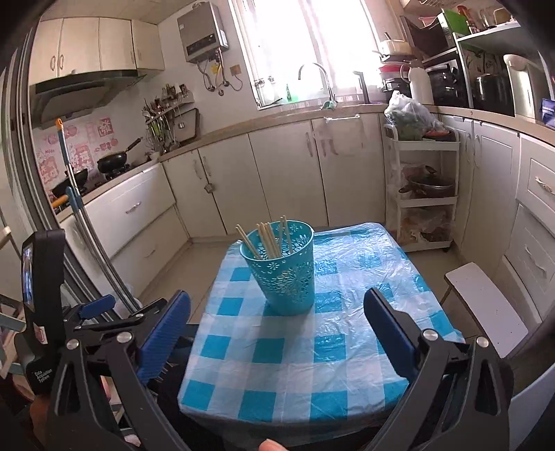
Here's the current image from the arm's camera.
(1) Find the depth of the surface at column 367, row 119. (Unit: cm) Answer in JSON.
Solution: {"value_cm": 92.7}
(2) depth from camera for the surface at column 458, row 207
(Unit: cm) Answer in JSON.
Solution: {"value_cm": 78.4}
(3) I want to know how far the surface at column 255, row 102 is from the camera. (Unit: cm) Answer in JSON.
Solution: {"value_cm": 148.1}
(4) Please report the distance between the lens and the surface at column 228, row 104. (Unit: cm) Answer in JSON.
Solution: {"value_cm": 151.4}
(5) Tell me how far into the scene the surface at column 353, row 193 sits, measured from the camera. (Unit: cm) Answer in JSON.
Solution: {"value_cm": 116.1}
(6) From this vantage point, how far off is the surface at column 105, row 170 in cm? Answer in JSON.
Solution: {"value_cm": 113.1}
